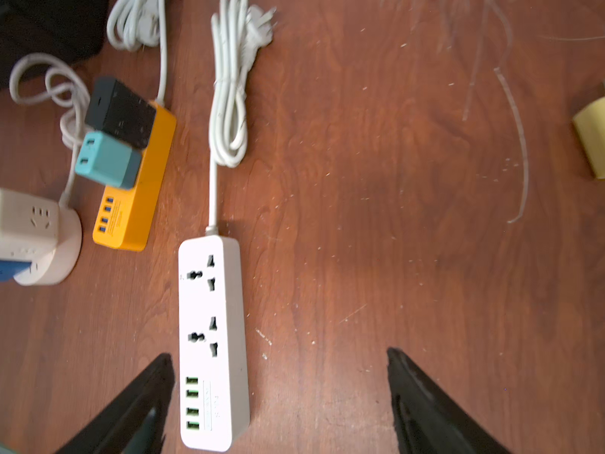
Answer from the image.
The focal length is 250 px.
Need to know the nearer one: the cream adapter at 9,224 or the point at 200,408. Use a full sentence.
Measured from the camera, the closer of the cream adapter at 9,224 and the point at 200,408 is the point at 200,408.
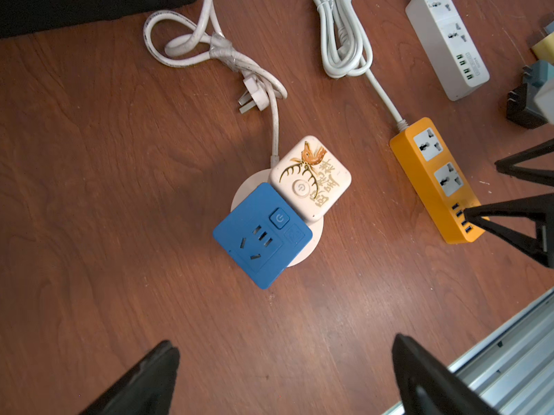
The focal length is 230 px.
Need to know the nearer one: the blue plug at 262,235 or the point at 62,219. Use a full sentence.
Measured from the camera, the closer of the blue plug at 262,235 and the point at 62,219 is the blue plug at 262,235.
